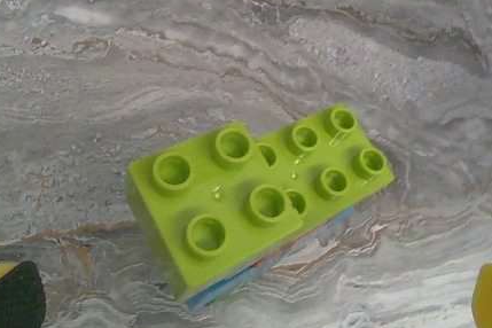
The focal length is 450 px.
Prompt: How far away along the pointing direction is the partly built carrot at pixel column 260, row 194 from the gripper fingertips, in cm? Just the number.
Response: 2.0

